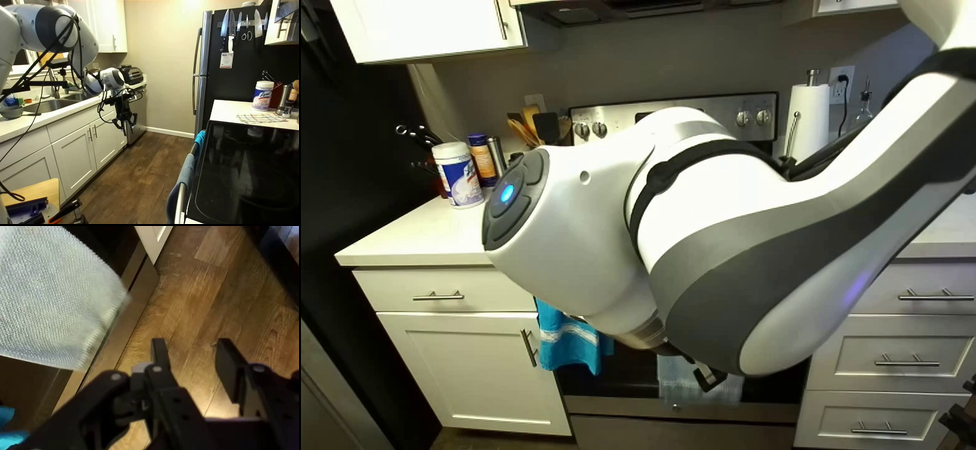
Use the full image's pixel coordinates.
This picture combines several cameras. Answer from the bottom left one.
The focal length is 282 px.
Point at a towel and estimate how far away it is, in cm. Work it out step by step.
Pixel: (36, 289)
Endpoints: (14, 358), (76, 237)
Size in pixels = √((76 - 14)² + (358 - 237)²) = 136 px
Real size ≈ 24.9 cm
Distance = focal length × real size / size in pixels = 282 × 24.9 / 136 = 51.6 cm
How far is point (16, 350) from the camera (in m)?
0.481
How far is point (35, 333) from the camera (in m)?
0.513
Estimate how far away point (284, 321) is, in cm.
106.2
